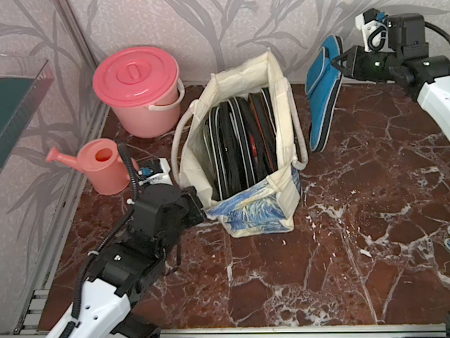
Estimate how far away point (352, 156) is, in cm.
106.0
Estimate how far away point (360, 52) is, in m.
0.779
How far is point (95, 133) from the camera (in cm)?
113.9
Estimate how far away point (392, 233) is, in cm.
91.9
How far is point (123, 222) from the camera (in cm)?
59.6
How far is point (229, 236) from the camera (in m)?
0.908
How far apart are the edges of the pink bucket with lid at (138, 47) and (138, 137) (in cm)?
24.6
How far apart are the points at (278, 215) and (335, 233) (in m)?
0.158
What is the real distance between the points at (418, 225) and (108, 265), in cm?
70.4
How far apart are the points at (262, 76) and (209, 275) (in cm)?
47.6
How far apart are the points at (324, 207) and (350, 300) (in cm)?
21.8
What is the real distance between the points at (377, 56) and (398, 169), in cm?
39.7
